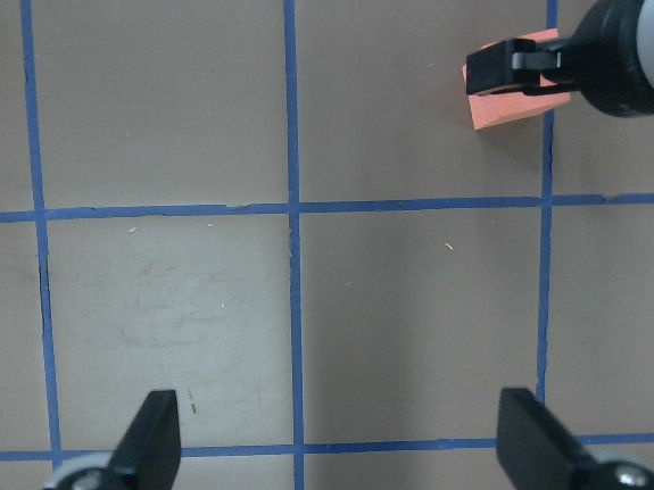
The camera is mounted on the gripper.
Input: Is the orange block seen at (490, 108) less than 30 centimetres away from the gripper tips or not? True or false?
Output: false
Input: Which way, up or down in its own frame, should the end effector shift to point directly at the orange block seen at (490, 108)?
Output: up
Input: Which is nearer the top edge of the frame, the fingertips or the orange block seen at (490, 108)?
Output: the orange block seen at (490, 108)
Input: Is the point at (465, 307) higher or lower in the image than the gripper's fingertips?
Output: higher
